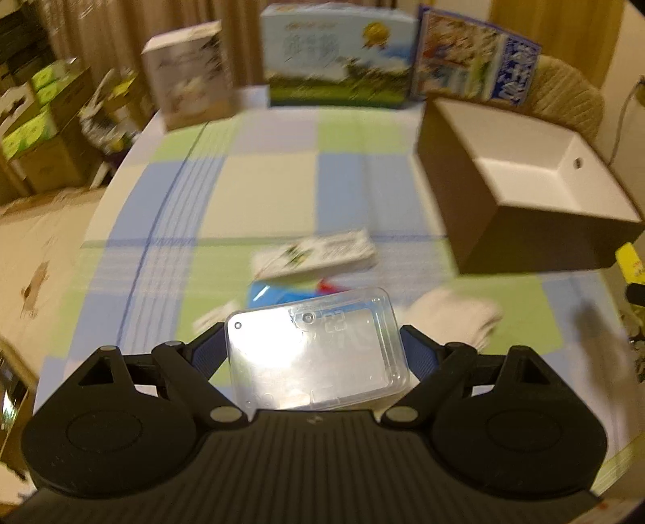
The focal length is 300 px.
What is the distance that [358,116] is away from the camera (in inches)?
20.84

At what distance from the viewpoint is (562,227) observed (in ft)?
0.81

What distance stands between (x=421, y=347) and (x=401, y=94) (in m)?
0.56

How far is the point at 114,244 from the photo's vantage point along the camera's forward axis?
0.35m

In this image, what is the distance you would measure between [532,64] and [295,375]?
29.25 inches

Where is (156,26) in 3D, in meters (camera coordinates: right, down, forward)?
(-0.773, -1.118, 0.987)

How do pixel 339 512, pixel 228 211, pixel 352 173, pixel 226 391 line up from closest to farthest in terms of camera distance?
pixel 339 512 < pixel 226 391 < pixel 228 211 < pixel 352 173

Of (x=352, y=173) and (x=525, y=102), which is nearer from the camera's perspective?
(x=352, y=173)

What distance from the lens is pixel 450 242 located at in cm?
34.5

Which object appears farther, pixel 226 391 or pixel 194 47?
pixel 194 47

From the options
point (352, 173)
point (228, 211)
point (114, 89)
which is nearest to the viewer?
point (228, 211)

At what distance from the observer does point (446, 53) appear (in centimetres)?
47.6

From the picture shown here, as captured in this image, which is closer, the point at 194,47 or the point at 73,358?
the point at 73,358

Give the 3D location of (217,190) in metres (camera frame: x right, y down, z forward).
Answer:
(-0.139, -0.094, 0.406)

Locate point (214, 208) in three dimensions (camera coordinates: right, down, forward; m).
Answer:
(-0.136, -0.065, 0.386)

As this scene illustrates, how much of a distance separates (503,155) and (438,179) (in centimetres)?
21.2

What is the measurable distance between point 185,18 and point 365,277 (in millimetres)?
1472

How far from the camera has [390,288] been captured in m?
0.32

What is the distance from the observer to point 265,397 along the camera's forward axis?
0.12 meters

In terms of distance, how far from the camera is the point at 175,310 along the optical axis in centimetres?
29.8

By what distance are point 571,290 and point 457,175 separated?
24.3cm

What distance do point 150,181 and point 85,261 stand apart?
0.537 ft

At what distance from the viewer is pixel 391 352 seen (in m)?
0.12
